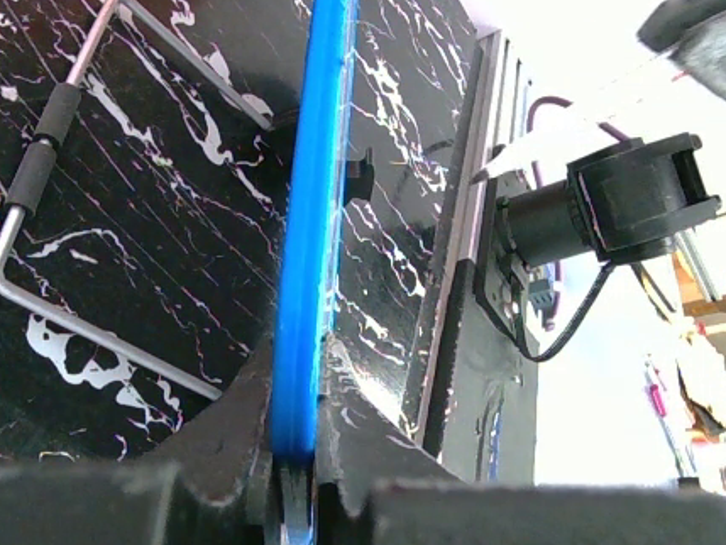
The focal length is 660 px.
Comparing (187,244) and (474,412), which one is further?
(474,412)

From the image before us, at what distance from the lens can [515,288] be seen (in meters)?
0.541

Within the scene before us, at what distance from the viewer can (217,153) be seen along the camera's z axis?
1.024ft

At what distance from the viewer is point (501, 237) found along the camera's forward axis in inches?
21.34

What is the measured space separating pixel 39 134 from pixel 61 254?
0.045 metres

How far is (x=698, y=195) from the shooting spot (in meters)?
0.478

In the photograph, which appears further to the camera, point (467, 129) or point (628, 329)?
point (628, 329)

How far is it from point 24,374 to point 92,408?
2.7 centimetres

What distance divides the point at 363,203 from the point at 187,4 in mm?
153

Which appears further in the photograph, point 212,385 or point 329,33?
point 212,385

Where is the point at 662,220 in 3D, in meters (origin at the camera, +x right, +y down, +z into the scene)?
(0.208, -0.036, 0.479)

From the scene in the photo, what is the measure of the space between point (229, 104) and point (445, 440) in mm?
235

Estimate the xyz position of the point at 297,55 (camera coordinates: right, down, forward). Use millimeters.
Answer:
(-40, -131, 396)

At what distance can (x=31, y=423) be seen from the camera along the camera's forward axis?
204mm

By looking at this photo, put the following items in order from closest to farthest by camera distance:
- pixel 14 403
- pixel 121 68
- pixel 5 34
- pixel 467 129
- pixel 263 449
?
pixel 263 449
pixel 14 403
pixel 5 34
pixel 121 68
pixel 467 129

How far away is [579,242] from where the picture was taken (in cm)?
53.4

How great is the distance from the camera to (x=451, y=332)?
17.69 inches

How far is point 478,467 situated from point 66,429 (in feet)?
0.940

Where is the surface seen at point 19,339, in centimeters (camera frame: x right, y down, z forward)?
(-11.3, 2.2, 20.8)

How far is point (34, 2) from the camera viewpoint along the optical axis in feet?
0.814

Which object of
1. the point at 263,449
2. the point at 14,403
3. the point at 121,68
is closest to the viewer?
the point at 263,449

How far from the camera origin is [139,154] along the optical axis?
0.892 feet

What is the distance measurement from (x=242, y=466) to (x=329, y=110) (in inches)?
2.12
